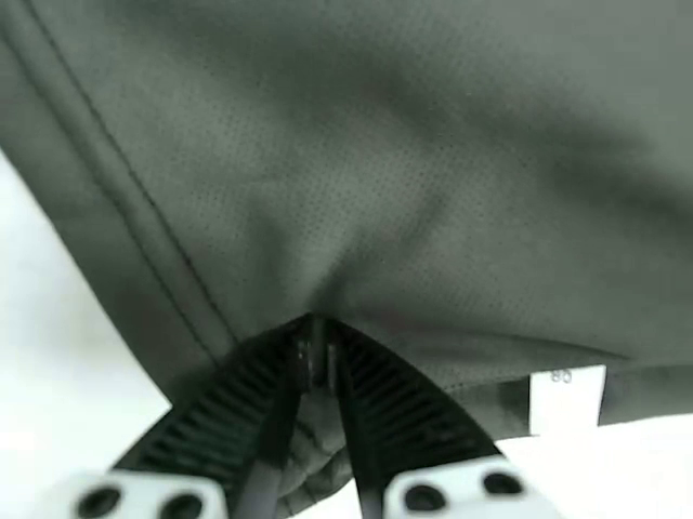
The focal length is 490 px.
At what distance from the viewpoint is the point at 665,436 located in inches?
5.60

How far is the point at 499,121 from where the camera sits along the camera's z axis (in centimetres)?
10.4

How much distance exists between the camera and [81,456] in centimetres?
14.0

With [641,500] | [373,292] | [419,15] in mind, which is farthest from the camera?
[641,500]

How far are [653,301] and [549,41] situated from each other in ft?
0.227

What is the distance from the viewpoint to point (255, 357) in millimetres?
103

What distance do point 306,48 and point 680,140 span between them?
0.271ft

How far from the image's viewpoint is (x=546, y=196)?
0.371ft

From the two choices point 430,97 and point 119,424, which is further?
point 119,424

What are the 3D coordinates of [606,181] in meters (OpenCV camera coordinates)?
(0.059, -0.018, 0.111)

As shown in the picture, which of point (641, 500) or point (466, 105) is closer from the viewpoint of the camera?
point (466, 105)

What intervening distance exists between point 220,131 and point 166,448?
6.2cm

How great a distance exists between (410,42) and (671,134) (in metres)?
0.061

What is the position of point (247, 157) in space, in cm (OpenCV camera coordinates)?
(-2.1, -2.2, 10.4)

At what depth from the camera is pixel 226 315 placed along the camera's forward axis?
0.397 feet

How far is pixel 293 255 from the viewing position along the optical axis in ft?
0.365

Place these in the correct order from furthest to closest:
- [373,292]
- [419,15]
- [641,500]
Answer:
[641,500] > [373,292] > [419,15]

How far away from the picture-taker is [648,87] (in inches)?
4.08

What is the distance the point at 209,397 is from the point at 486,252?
69 mm

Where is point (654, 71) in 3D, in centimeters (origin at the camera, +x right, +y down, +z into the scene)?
(6.5, -3.9, 10.3)

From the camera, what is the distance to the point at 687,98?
0.344 ft

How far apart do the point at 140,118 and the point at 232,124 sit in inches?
0.77
